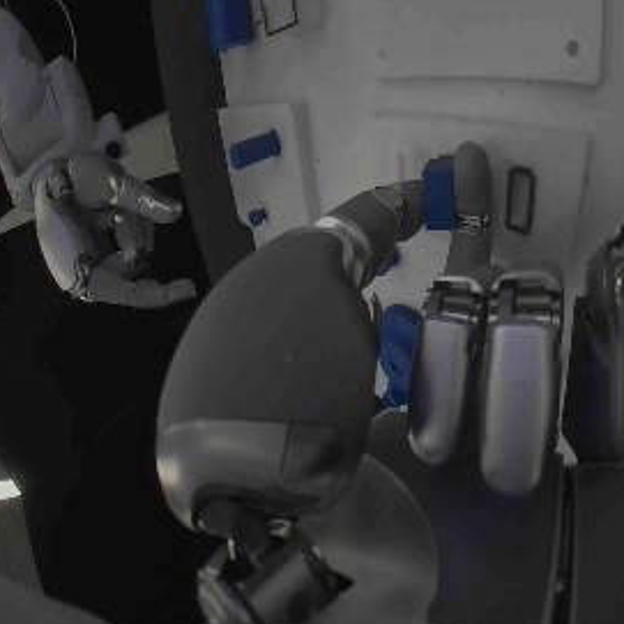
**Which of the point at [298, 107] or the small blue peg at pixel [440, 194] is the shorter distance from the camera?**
the small blue peg at pixel [440, 194]

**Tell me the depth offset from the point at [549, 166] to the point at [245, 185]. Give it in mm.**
~216 millimeters

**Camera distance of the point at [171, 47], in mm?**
~413 millimeters

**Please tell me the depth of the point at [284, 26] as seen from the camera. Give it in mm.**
~159 millimeters

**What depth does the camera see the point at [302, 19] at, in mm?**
~150 millimeters

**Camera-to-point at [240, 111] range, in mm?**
~256 millimeters

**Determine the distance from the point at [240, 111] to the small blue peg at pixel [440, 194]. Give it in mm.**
~213 millimeters

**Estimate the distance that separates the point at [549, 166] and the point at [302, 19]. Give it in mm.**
~150 millimeters

